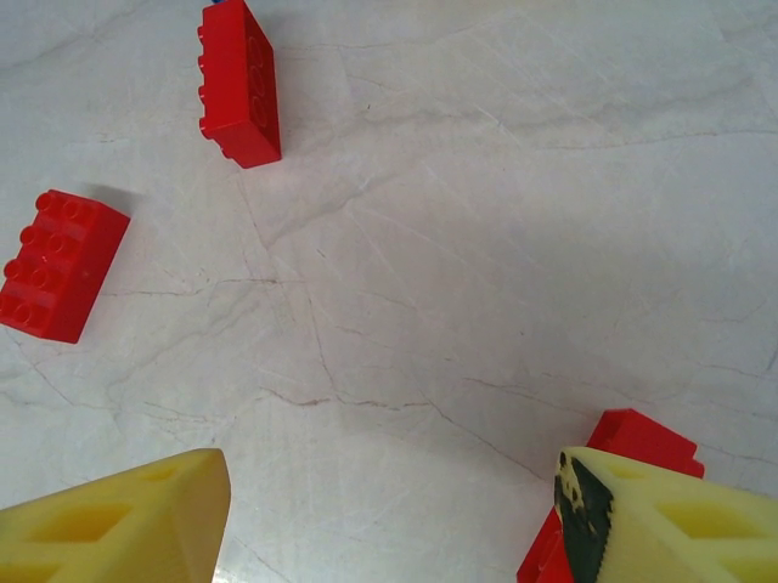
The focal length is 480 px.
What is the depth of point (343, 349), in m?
0.188
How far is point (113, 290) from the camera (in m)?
0.219
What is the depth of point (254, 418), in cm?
18.9
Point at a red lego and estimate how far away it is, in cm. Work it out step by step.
Location: (55, 276)
Edge pixels: (28, 333), (86, 199)
Size in the image = √((86 - 28)² + (333 - 199)²) = 146 px
Real size ≈ 6.2 cm
Distance = focal length · real size / size in the image = 480 · 6.2 / 146 = 20.4 cm
